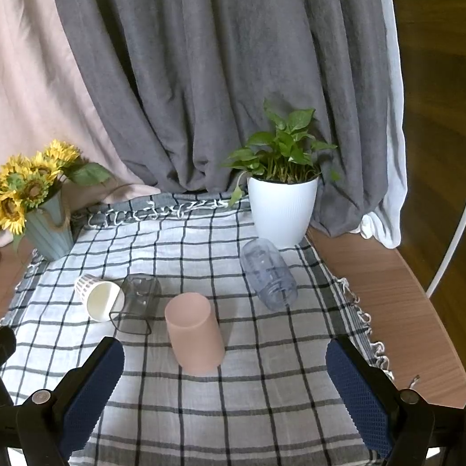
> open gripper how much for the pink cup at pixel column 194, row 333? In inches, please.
2.5in
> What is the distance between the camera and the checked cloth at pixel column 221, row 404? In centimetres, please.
32.6cm
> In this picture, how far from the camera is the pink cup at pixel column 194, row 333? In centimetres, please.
31.1cm
